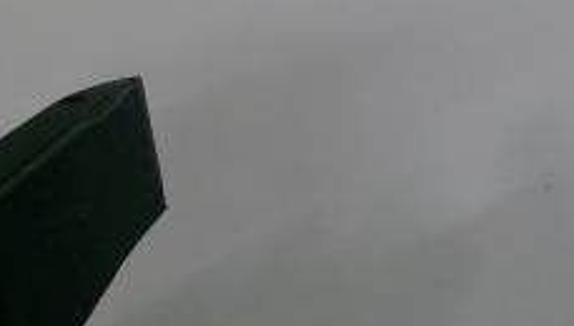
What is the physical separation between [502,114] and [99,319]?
108 millimetres

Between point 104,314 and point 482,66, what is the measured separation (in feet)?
0.370

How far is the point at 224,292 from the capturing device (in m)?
0.125

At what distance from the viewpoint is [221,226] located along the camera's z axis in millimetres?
132

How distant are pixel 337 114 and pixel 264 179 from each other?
2.6cm

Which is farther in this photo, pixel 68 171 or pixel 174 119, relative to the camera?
pixel 174 119

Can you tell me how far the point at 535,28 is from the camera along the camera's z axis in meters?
0.155

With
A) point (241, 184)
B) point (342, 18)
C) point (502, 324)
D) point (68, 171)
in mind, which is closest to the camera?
point (68, 171)

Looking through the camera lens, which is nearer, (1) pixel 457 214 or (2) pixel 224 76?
(1) pixel 457 214

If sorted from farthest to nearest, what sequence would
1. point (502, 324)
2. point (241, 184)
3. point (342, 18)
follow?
point (342, 18) → point (241, 184) → point (502, 324)

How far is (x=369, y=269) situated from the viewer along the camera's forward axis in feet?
0.407

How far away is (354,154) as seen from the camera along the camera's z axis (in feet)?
0.454

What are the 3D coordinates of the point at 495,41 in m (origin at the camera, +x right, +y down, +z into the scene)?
(0.062, -0.036, 0.153)

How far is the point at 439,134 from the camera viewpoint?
139 mm

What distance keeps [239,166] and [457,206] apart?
2.15 inches

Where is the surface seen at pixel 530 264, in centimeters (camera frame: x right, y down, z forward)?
(5.6, 2.4, 12.1)

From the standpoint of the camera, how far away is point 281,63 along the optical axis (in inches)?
6.05

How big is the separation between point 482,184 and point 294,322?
0.182 feet

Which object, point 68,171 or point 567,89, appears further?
point 567,89

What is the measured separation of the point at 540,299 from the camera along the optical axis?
0.117 metres

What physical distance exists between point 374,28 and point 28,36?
0.320ft

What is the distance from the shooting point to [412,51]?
0.503 ft

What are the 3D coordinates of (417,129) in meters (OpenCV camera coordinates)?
(0.034, -0.009, 0.141)
